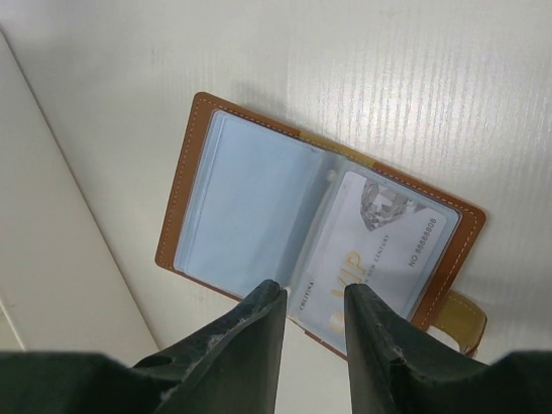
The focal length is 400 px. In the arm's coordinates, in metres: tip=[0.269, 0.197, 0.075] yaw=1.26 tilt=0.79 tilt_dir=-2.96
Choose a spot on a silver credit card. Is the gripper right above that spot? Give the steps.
Silver credit card: at (378, 253)
Spot straight below the gripper: (363, 257)
Error right in the picture ≈ 0.008 m
Error up in the picture ≈ 0.002 m
Picture right, in the arm's axes = (cos(yaw), sin(yaw)) = (cos(1.26), sin(1.26)) = (0.306, 0.952)
Picture up, in the arm's axes = (-sin(yaw), cos(yaw)) = (-0.952, 0.306)
Move = error right * picture right + error up * picture up = 0.008 * (0.306, 0.952) + 0.002 * (-0.952, 0.306) = (0.001, 0.008) m
Goal = tip + move = (0.269, 0.197) + (0.001, 0.008) = (0.270, 0.205) m
Distance to move = sqrt(0.001^2 + 0.008^2) = 0.008 m
Lined up (within 0.02 m)? 0.008 < 0.02, so yes
